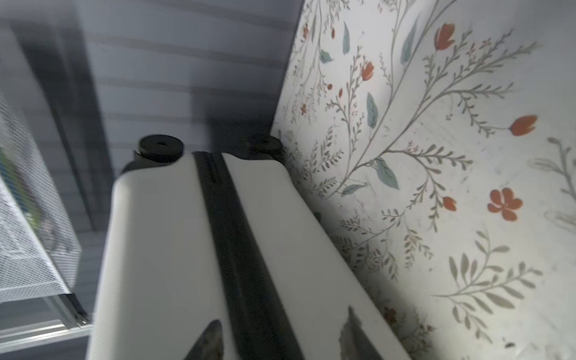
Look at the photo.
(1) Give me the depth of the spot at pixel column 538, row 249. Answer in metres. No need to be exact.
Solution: ~0.13 metres.
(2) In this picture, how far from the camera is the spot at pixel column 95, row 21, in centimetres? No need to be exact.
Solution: ~33 centimetres.
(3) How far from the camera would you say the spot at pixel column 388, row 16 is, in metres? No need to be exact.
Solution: ~0.22 metres.
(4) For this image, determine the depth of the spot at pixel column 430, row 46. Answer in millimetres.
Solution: ~187 millimetres.
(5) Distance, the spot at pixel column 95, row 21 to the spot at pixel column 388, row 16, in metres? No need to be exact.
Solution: ~0.35 metres.
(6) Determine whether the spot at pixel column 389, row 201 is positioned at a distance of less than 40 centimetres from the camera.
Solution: Yes.
